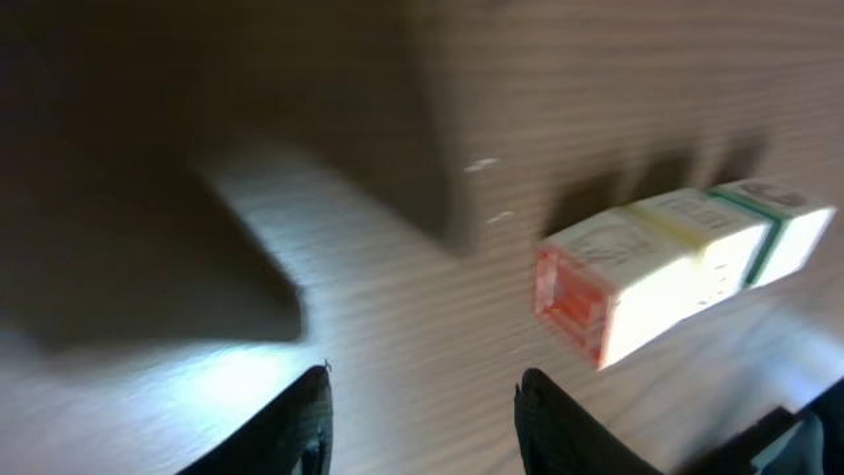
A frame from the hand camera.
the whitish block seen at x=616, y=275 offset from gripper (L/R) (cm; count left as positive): -5.1
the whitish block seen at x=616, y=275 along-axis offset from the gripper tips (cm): 2.5
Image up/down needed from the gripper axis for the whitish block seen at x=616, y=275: up
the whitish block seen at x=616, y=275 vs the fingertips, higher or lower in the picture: higher
